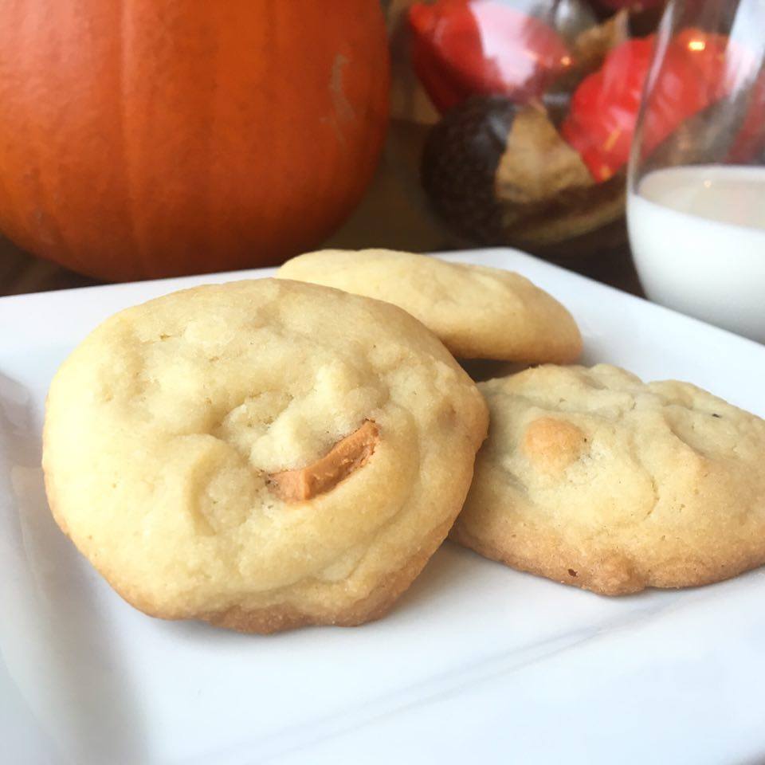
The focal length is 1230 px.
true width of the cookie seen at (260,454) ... 7.2 centimeters
